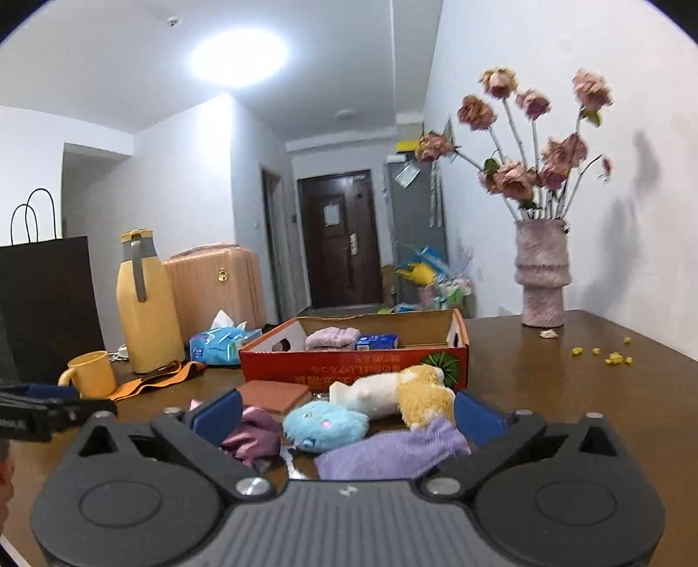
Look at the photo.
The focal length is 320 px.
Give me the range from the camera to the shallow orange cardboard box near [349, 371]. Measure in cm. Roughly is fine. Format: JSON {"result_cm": 42}
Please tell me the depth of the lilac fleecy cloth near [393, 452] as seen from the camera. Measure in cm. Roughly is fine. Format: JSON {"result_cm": 24}
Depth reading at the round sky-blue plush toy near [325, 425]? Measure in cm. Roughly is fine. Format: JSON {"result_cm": 30}
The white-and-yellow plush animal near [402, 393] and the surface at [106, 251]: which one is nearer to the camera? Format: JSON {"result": "white-and-yellow plush animal near [402, 393]"}
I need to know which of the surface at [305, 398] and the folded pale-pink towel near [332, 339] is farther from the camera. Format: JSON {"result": "folded pale-pink towel near [332, 339]"}
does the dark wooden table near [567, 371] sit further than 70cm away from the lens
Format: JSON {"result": false}
